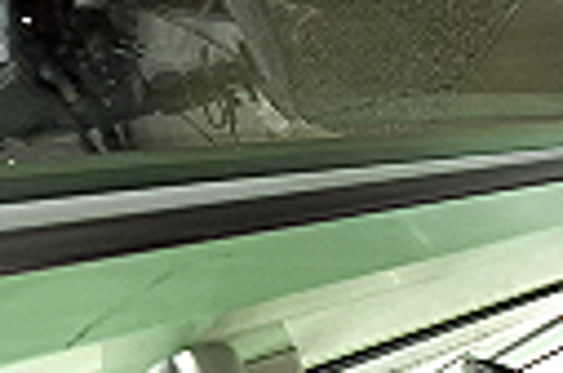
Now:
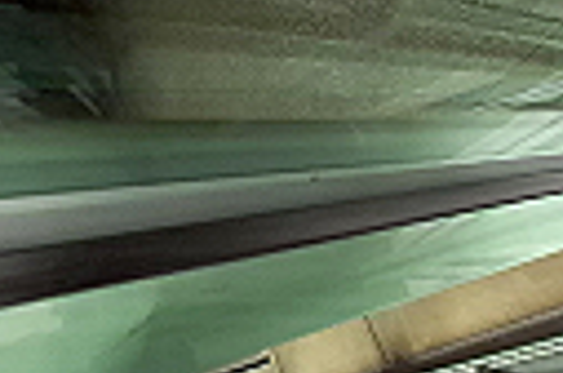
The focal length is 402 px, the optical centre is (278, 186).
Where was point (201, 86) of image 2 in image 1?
out of view
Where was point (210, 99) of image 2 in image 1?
out of view
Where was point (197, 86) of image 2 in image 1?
out of view
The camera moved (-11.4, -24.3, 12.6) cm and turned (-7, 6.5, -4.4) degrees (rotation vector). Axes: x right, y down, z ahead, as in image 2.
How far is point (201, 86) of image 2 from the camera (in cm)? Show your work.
Same point in image 1: out of view, so can't triangulate
Estimated depth ~ 18.0 cm
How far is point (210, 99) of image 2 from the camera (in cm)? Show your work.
Same point in image 1: out of view, so can't triangulate
Estimated depth ~ 18.2 cm
